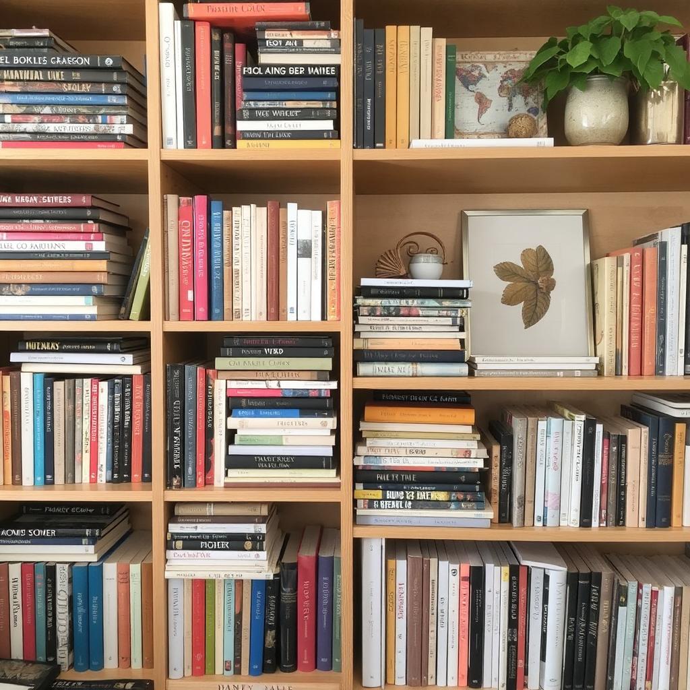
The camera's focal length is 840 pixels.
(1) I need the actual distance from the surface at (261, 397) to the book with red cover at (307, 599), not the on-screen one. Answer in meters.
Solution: 0.36
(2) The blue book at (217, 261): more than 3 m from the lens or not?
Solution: no
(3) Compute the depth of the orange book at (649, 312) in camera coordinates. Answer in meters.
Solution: 1.41
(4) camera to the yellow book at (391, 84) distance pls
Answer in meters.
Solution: 1.39
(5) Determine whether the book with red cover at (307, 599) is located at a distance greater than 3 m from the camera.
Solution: no
